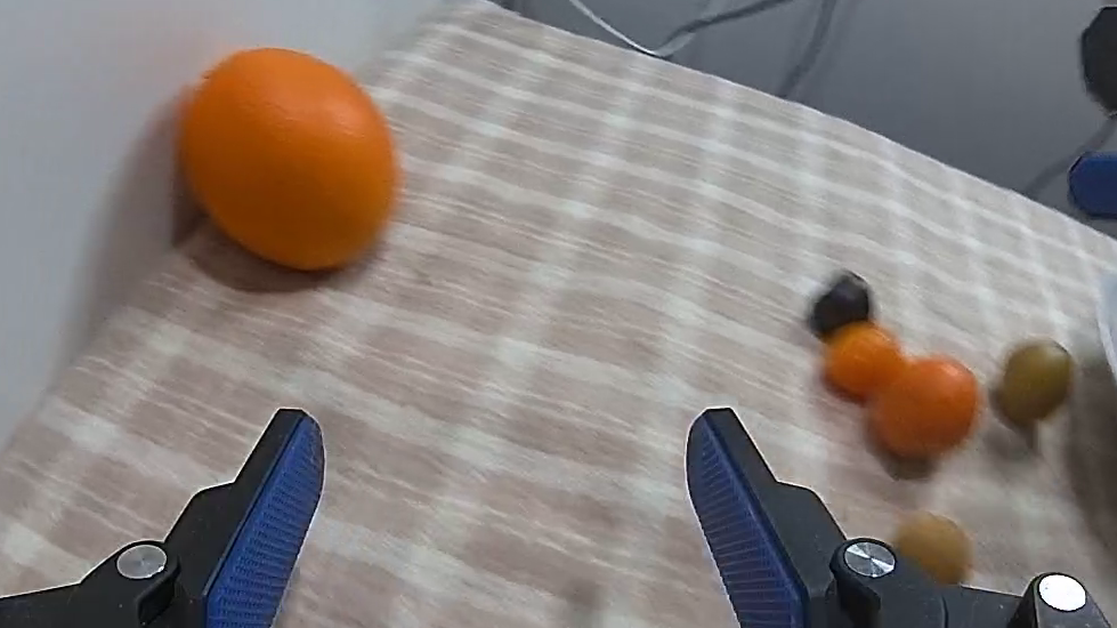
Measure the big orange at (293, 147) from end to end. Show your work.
True span ≈ 6.4 cm
Opposite edges: (244, 247), (334, 67)
Span in pixels = √((334 − 244)² + (247 − 67)²) = 201 px
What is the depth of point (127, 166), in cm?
18.8
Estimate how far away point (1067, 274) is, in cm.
29.6
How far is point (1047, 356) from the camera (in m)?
0.205
